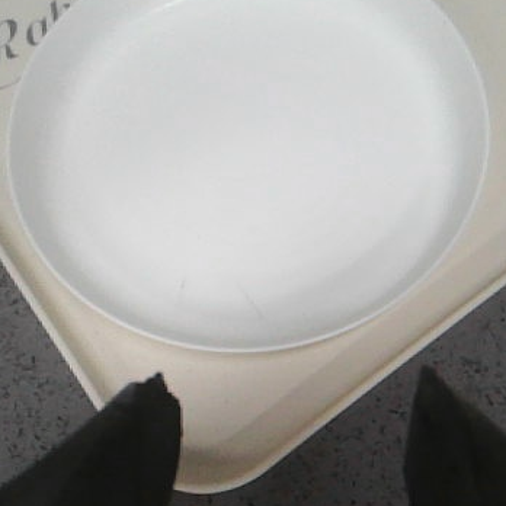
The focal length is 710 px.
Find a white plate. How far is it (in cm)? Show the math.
Position in the image: (250, 133)
Endpoints: (9, 152), (484, 152)
Span in the image = 484 - 9 = 475 px
Actual span: about 18.2 cm
Distance from the camera = focal length * actual span / span in the image = 710 * 18.2 / 475 = 27.2 cm
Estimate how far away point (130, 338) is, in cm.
26.5
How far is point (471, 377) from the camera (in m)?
0.26
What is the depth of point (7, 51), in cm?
31.5
